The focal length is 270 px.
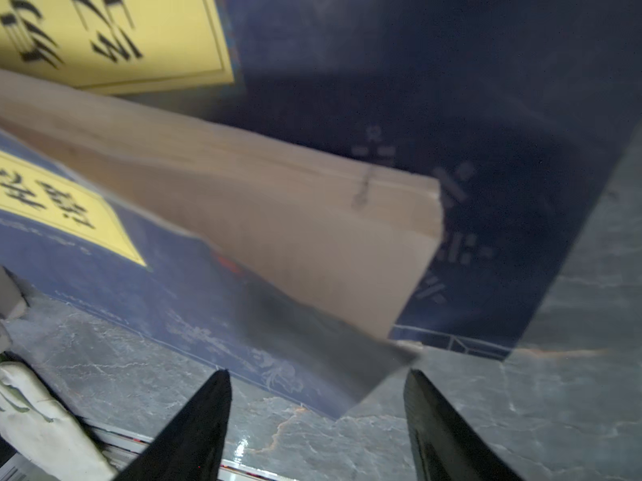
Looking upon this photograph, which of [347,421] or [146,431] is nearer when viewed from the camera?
[347,421]

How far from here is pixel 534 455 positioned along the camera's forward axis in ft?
0.41

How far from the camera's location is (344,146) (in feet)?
0.21

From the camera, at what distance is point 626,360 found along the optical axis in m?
0.09

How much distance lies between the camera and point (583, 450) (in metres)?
0.12

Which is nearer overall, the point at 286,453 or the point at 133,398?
the point at 286,453

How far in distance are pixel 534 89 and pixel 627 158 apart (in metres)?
0.04

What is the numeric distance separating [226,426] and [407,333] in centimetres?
7.3

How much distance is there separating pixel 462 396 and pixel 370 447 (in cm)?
6.9

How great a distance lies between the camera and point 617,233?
0.08 m

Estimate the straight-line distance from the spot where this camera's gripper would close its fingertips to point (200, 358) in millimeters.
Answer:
70

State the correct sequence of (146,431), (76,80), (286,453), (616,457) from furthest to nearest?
1. (146,431)
2. (286,453)
3. (616,457)
4. (76,80)

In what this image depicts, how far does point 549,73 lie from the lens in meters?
0.06

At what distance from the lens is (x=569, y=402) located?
0.11 m

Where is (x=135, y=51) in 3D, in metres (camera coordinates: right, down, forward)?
(-0.046, -0.044, 0.064)

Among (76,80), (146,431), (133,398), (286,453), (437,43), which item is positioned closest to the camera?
(437,43)

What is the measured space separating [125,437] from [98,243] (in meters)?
0.30

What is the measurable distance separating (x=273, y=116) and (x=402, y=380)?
0.389ft

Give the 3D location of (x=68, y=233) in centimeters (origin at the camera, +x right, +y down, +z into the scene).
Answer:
(-8.9, -0.2, 9.3)

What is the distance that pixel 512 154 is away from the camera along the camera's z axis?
0.212ft

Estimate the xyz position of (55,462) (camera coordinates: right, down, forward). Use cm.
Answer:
(-33.5, 26.2, 34.0)

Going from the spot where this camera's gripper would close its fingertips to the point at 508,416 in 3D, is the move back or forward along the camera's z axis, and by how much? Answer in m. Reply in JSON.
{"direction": "forward", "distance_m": 0.023}

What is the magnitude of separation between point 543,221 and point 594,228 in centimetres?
1.5

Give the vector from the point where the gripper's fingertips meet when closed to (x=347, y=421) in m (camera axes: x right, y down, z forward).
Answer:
(0.018, 0.046, 0.058)

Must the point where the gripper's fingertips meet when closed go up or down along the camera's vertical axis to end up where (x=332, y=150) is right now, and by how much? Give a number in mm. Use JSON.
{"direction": "up", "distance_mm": 69}

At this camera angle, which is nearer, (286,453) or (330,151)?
(330,151)

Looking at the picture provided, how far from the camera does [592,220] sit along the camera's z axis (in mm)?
77
